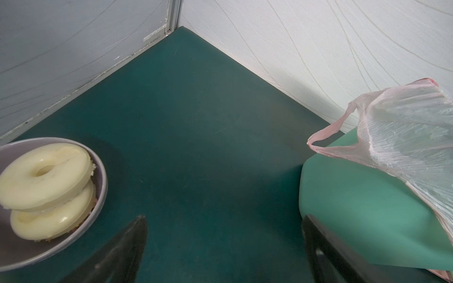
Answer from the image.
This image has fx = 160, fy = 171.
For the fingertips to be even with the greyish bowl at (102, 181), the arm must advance 86 millimetres.
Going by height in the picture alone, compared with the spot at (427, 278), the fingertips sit higher.
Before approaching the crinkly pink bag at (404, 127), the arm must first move 224 millimetres right and 8 millimetres up.
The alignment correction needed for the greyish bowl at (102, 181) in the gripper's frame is 147 millimetres left and 45 millimetres down.
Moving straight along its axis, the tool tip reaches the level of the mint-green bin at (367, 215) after 94 millimetres.
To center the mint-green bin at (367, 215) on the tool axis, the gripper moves 209 millimetres right and 113 millimetres down.
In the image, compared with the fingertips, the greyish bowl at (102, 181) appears higher.
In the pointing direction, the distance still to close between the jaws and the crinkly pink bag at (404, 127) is 117 millimetres.
